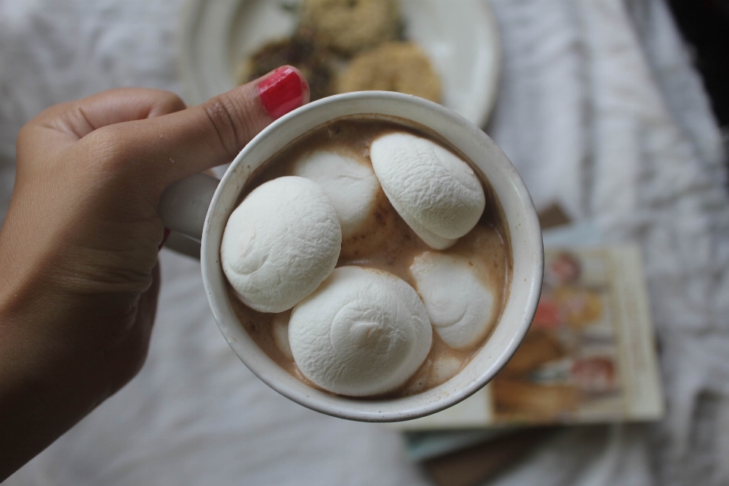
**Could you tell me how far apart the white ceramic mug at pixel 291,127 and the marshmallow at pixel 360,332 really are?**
6 centimeters

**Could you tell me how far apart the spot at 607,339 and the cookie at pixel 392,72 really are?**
18 centimeters

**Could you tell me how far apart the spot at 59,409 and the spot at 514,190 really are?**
17 centimeters

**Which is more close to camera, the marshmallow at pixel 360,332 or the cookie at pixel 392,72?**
the marshmallow

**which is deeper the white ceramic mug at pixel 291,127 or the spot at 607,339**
the spot at 607,339

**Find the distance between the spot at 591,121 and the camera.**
38 centimeters

